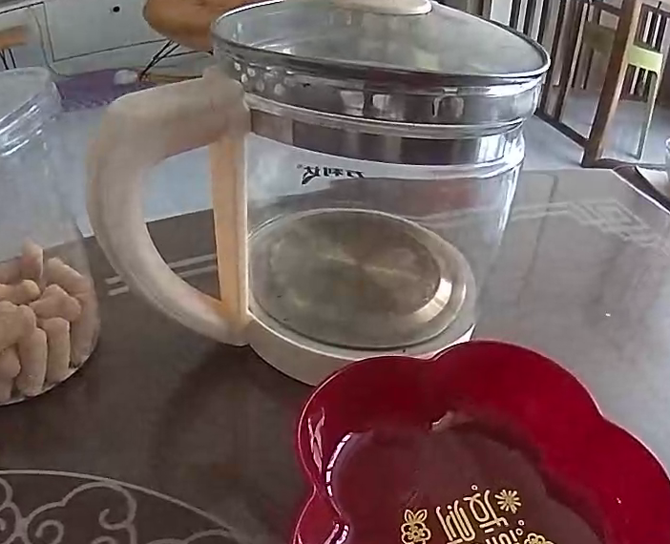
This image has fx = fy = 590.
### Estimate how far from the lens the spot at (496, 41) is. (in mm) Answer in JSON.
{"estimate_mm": 245}

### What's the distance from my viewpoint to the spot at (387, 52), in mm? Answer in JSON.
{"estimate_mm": 215}

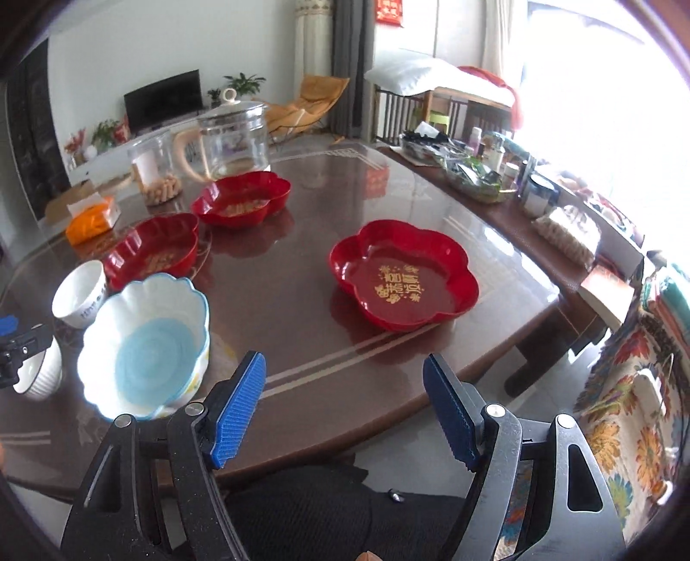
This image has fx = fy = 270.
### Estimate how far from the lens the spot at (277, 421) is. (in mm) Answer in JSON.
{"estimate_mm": 212}

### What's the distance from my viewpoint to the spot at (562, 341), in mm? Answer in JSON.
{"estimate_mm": 450}

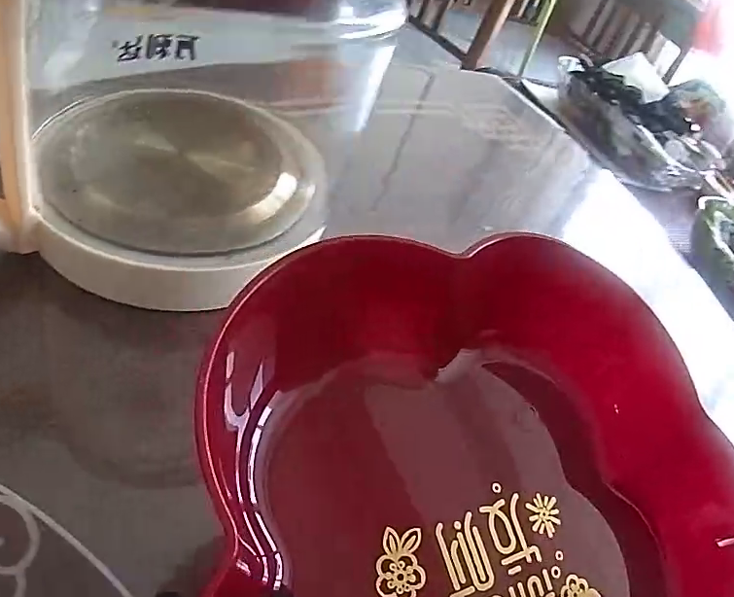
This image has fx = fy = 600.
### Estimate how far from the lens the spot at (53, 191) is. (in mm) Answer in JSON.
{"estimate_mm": 212}

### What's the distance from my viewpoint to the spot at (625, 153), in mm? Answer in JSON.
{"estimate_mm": 698}

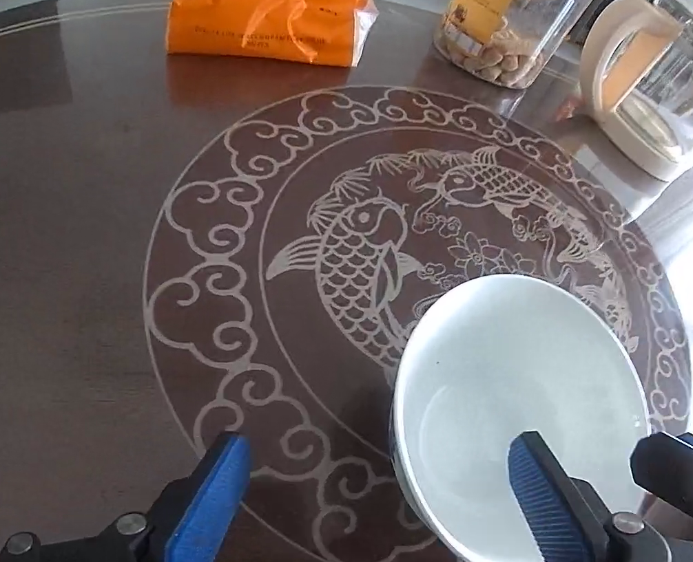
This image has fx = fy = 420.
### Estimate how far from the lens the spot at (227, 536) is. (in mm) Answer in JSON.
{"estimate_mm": 134}

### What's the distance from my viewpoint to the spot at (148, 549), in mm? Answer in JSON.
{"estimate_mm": 61}

